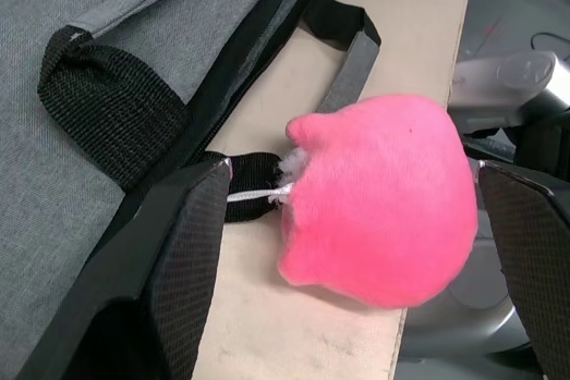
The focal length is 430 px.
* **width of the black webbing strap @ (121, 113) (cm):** 3.7
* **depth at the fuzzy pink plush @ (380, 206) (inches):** 5.7
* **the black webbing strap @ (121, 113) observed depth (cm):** 15.6
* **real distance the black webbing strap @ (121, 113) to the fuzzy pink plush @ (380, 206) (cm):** 9.8
